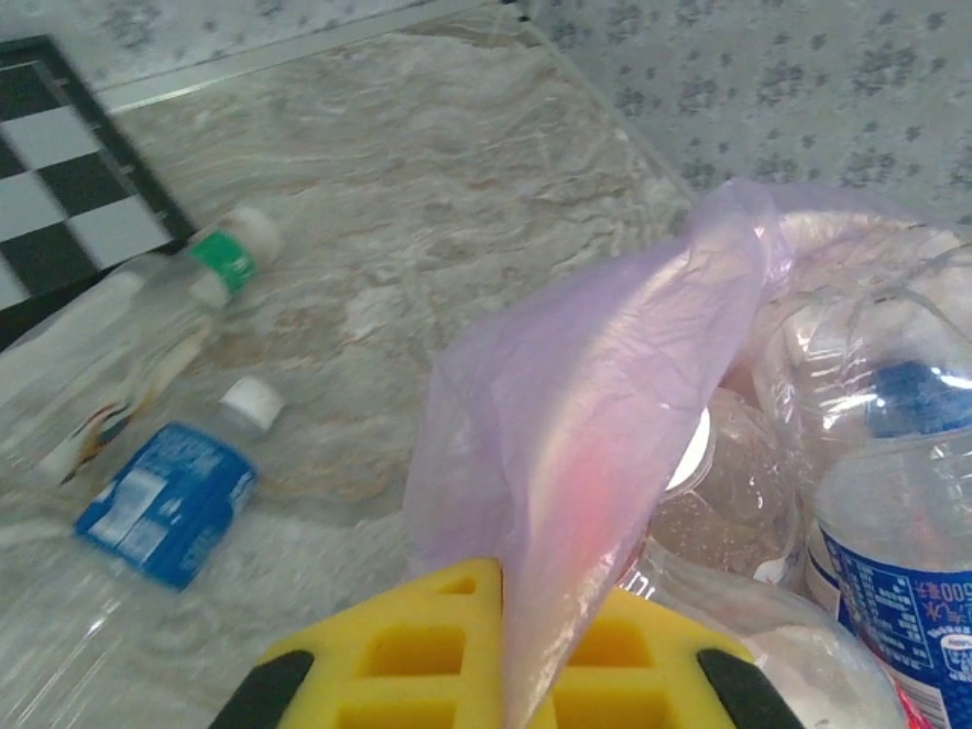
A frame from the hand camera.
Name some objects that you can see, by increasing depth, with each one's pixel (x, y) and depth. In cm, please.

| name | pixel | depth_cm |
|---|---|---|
| clear plastic bottle | [104, 360] | 30.7 |
| clear plastic bottle | [75, 611] | 30.7 |
| black and white checkerboard | [78, 201] | 35.6 |

